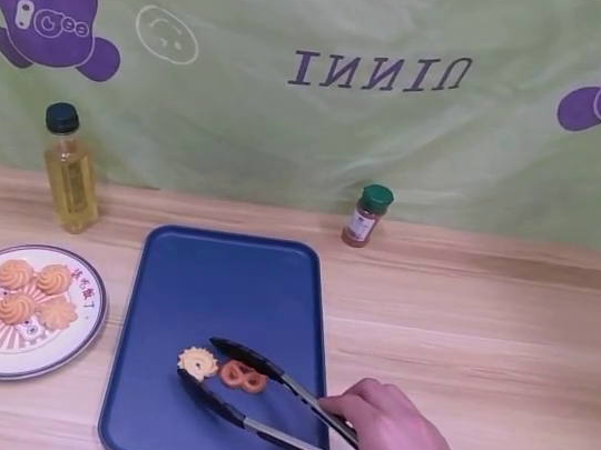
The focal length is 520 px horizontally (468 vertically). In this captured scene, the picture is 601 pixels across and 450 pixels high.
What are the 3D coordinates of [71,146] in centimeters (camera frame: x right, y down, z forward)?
(-25.3, -9.7, 53.8)

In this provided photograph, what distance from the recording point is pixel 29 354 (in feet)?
1.663

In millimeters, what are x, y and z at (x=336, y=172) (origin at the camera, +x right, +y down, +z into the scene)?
(44, -75, 679)

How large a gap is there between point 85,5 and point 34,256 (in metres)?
0.321

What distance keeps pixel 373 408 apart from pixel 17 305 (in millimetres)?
386

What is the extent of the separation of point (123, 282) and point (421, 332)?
13.75 inches

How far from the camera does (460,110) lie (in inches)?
23.94

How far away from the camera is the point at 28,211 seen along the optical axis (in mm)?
632

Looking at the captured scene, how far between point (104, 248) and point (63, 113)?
0.200 m

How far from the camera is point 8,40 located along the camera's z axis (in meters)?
0.474

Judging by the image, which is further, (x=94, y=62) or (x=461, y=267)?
(x=461, y=267)

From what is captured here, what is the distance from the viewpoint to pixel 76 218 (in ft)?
1.987

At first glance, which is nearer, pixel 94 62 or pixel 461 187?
pixel 94 62

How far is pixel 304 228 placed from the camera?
0.731m

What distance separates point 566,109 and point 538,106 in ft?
0.107

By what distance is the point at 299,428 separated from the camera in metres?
0.528

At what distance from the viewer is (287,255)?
67.3 centimetres

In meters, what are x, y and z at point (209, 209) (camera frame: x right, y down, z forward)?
(-0.128, -0.025, 0.720)

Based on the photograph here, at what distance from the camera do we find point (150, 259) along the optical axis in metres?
0.617

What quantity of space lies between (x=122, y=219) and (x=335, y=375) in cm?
33.5

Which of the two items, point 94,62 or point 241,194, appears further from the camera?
point 241,194
